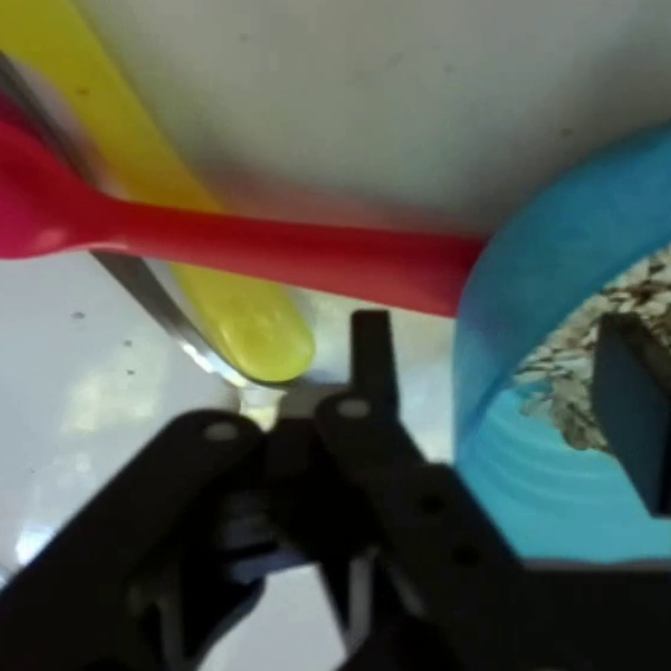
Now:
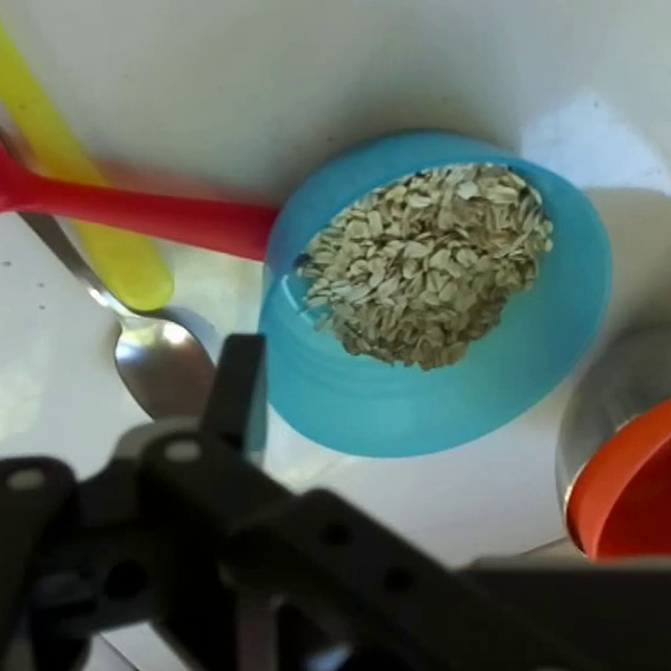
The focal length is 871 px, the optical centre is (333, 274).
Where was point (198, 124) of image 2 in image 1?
[357, 111]
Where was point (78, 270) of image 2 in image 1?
[177, 326]
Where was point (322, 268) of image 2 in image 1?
[547, 336]
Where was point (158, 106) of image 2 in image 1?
[294, 84]
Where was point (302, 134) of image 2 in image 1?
[520, 124]
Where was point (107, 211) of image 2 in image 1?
[220, 250]
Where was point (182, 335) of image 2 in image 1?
hidden
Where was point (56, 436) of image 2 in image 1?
hidden
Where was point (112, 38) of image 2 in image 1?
out of view
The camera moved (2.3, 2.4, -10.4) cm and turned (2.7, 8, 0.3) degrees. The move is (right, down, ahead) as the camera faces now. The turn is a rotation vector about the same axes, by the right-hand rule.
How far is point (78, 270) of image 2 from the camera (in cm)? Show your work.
Same point in image 1: (177, 326)
Lens distortion: small
With the camera's turn undone = (177, 326) rotated by (-2.7, -8, -0.3) degrees = (47, 371)
Shift in y = 371 - 270 = 101 px
Pixels from centre = 371 - 274 = 97 px
Depth = (focal length × move down - pixels from centre × move ahead) / shift = (871 × 2.4 - 97 × (-10.4)) / 101 = (2090.4 - (-1008.8)) / 101 = 3099.2 / 101 = 30.7 cm
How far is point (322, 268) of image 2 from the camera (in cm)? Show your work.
Same point in image 1: (547, 336)
Lens distortion: small
With the camera's turn undone = (547, 336) rotated by (-2.7, -8, -0.3) degrees = (423, 375)
Shift in y = 375 - 268 = 107 px
Pixels from centre = 375 - 274 = 101 px
Depth = (focal length × move down - pixels from centre × move ahead) / shift = (871 × 2.4 - 101 × (-10.4)) / 107 = (2090.4 - (-1050.4)) / 107 = 3140.8 / 107 = 29.4 cm
